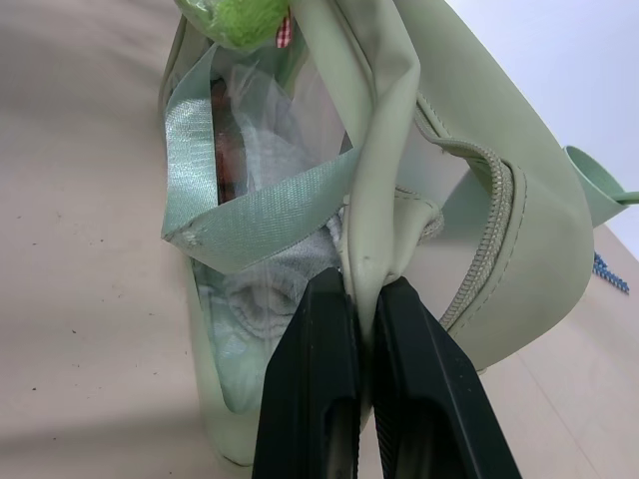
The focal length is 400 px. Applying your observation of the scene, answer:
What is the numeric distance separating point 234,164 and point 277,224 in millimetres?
87

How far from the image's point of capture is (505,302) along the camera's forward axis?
0.093 m

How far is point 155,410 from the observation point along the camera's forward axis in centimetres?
16.5

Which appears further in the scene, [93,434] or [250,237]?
[93,434]

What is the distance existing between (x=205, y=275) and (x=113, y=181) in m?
0.082

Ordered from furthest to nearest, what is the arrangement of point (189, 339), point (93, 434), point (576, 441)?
point (576, 441) → point (189, 339) → point (93, 434)

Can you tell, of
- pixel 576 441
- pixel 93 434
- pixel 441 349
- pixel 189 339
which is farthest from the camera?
pixel 576 441

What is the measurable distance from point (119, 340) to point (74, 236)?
0.060 m

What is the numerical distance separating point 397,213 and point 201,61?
5.07 inches

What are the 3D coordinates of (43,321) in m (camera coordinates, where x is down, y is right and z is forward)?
(0.035, -0.115, 0.165)

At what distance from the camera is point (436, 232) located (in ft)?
0.318

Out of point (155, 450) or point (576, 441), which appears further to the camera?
point (576, 441)

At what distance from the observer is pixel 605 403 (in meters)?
0.313

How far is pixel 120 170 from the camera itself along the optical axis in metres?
0.232

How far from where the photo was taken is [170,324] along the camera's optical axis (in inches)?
7.52

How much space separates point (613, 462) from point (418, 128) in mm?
310

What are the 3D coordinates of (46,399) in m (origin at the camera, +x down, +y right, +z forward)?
(0.061, -0.103, 0.150)

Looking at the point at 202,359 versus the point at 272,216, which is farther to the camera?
the point at 202,359

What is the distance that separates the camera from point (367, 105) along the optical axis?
11.3cm

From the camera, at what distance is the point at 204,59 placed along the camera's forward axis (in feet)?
0.570

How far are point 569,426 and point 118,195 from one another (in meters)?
0.338

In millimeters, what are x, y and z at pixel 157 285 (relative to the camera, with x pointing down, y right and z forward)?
(23, -80, 200)

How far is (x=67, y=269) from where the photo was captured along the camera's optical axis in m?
0.183
